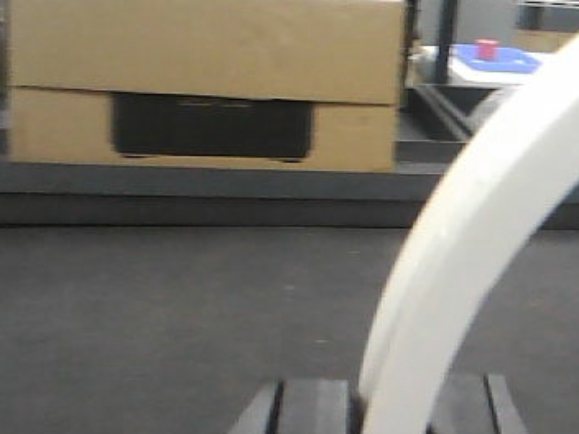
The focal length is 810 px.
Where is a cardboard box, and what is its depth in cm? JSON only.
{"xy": [107, 50], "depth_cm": 93.7}
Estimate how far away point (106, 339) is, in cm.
75.0
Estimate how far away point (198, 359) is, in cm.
73.0
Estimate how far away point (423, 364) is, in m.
0.09
